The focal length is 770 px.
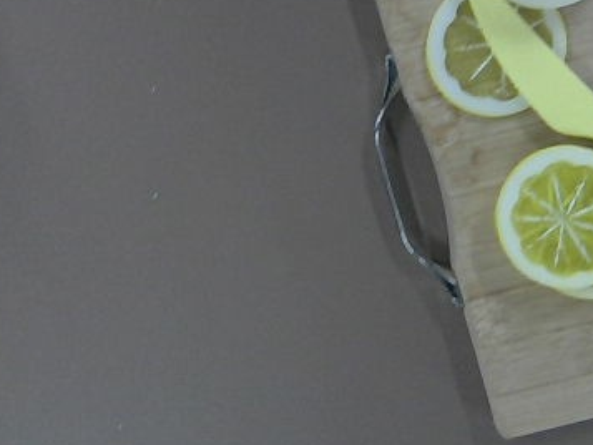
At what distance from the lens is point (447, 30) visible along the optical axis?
31.8 cm

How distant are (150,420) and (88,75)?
0.522ft

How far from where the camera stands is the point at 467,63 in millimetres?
319

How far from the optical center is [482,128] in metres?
0.325

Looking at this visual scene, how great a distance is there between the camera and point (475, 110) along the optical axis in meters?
0.321

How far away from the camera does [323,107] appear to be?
342 millimetres

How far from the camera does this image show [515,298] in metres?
0.331

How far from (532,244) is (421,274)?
5.4 cm

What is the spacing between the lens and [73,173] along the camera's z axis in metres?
0.352

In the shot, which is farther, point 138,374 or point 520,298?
point 138,374

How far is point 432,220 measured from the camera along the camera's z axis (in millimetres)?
344

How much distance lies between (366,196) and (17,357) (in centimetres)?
17.5

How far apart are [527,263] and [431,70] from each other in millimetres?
89

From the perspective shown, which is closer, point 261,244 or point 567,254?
point 567,254

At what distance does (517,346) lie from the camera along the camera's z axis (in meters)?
0.333

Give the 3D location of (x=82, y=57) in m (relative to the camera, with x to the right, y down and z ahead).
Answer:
(-0.096, -0.074, 0.346)

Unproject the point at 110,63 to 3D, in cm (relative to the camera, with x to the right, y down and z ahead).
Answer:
(-8.3, -7.1, 34.6)

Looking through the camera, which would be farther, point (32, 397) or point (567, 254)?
point (32, 397)

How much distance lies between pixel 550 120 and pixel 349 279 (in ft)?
0.364

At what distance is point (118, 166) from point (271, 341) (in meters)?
0.105

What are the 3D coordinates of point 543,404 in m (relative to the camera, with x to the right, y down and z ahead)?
(0.107, 0.078, 0.335)
